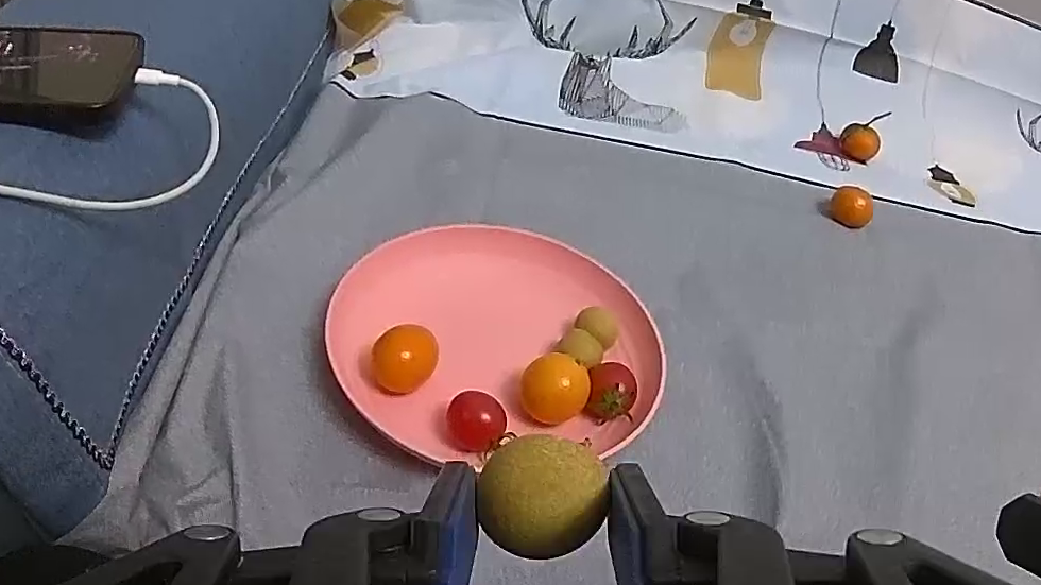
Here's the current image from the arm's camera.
Would a 5 centimetres slot accommodate the orange at <552, 388> widthwise? Write 1 for yes and 0 for no.
=> 1
How far from the phone at <45, 76> is the orange at <552, 388>? Give it in cm. Round it. Tell me briefly.
=> Going straight from the orange at <552, 388> to the phone at <45, 76> covers 31 centimetres.
